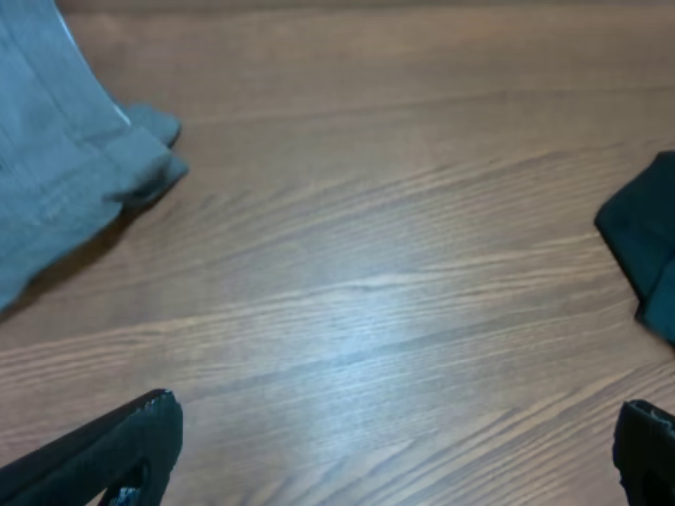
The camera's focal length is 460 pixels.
The distance from the fingertips to the grey garment @ [56, 160] is 40.0 centimetres.
